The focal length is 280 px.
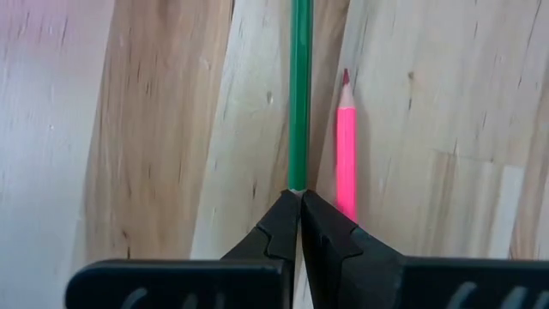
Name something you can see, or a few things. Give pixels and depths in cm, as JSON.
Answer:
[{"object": "pink pencil", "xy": [346, 145], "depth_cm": 10.6}, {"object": "green pencil", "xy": [299, 94], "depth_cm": 10.1}]

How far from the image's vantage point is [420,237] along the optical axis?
0.115 metres

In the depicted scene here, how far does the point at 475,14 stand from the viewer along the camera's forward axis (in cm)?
11.3

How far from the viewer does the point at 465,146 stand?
0.376 feet

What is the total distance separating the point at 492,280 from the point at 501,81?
11.3 cm

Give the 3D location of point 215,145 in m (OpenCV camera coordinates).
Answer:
(-0.023, -0.004, 0.107)

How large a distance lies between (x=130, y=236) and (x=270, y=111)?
7.2cm

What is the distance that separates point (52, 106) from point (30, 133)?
1.3cm

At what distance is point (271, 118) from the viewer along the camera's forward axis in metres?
0.109

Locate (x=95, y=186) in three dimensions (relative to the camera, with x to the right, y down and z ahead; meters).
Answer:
(-0.069, 0.011, 0.105)

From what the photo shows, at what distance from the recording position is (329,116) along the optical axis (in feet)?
0.361

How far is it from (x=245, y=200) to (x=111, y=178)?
0.052 metres

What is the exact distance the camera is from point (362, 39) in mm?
110

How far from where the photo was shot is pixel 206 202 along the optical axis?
108mm

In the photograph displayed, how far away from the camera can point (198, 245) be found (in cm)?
10.8
